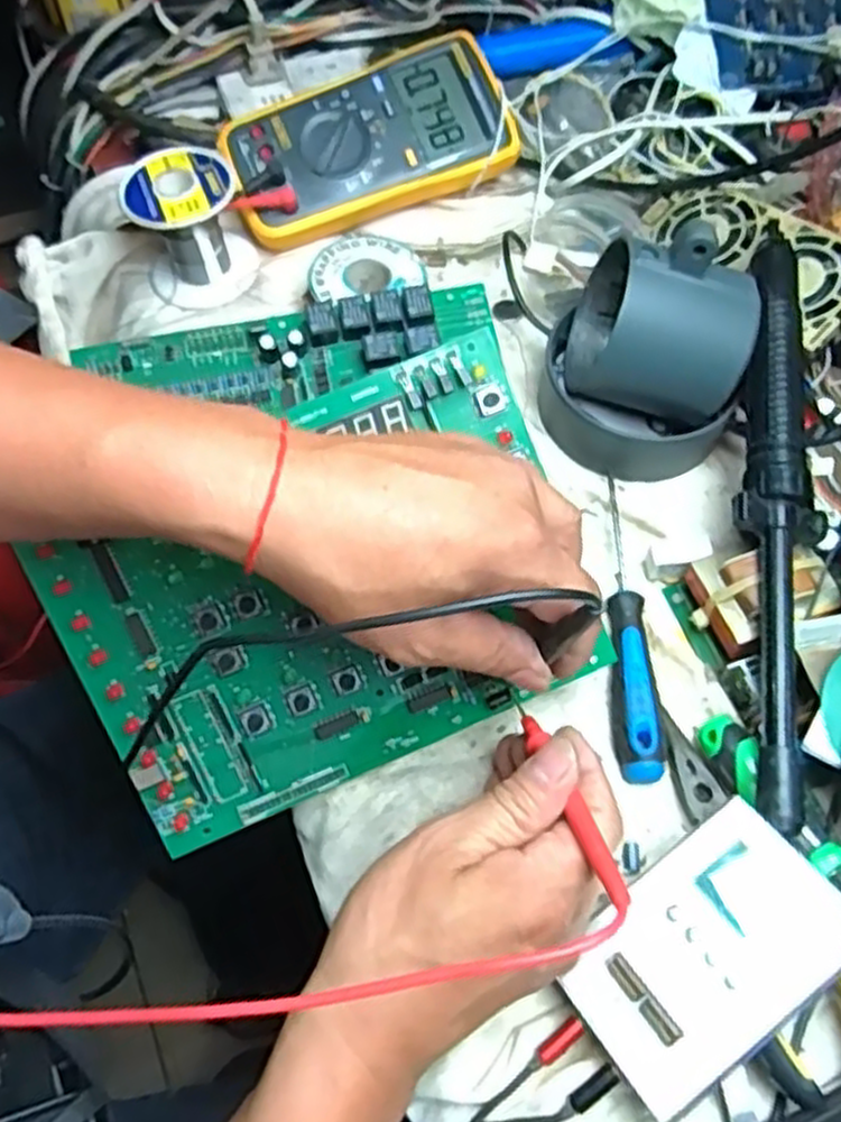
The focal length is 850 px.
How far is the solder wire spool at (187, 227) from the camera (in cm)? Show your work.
Edges: (160, 150), (222, 305)
Actual span ≈ 9.9 cm
Span in pixels = √((222 − 160)² + (305 − 150)²) = 167 px
Depth = focal length × actual span ÷ span in pixels = 850 × 9.9 ÷ 167 = 50.4 cm
